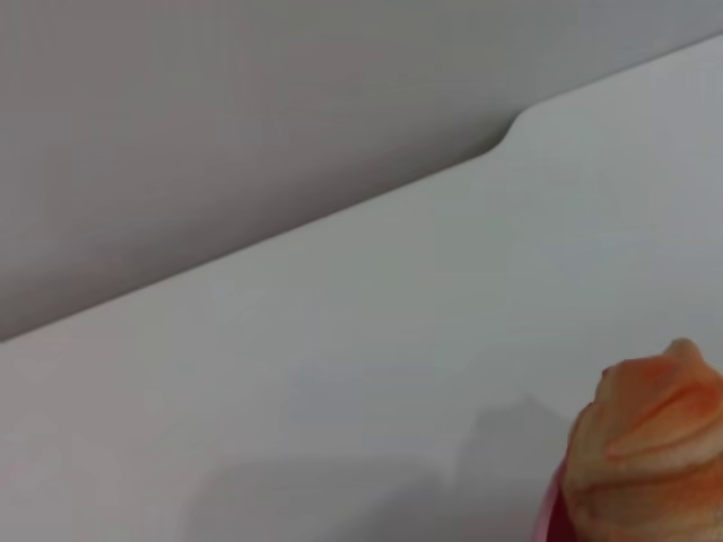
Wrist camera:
Q1. Could you check which is nearer to the camera, point (522, 87) or point (347, 244)? Return JSON.
A1. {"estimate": "point (347, 244)"}

Q2. Could you check which is nearer to the camera, point (705, 351) or point (444, 75)? Return JSON.
A2. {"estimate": "point (705, 351)"}

Q3. Could you check which is nearer to the camera, point (170, 383) or point (354, 193)? Return JSON.
A3. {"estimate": "point (170, 383)"}

Q4. How much distance lies between point (705, 351) and point (347, 244), point to point in millimetres? Return JSON.
A4. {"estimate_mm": 191}

Q5. What's the range from the camera to point (721, 86) in millimetres? Return JSON.
A5. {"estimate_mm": 490}

